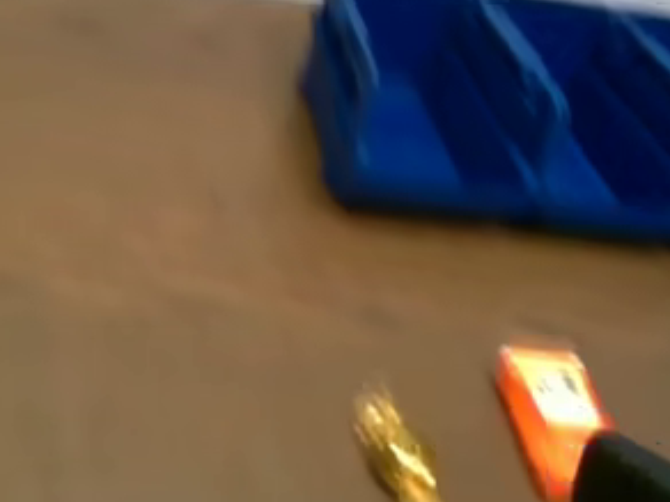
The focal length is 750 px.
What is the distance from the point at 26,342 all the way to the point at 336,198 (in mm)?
190

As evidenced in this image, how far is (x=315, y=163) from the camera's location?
17.02 inches

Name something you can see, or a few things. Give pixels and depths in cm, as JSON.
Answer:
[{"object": "tray", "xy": [561, 198], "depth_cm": 40.4}, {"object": "gold sweet", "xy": [393, 457], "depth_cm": 28.7}, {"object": "orange pack", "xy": [544, 420], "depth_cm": 32.2}]

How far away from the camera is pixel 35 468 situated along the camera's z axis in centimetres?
24.6

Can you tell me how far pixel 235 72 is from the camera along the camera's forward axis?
0.486 m

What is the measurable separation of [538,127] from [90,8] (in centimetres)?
31.1

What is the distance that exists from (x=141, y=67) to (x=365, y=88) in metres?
0.168

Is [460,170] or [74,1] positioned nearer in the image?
[460,170]

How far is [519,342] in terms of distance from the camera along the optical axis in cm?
36.9

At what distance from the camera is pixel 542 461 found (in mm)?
312

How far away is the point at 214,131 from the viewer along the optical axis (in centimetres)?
42.6

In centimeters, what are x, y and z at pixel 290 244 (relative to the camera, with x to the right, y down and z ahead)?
(-2.3, -0.4, 37.3)

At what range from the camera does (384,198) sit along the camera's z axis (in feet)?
1.277

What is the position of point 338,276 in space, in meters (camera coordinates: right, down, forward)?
(0.000, 0.012, 0.366)

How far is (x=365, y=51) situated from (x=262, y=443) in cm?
19.4

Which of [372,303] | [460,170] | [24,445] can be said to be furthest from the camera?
[460,170]

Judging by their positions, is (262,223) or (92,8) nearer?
(262,223)

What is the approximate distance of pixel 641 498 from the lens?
86 millimetres
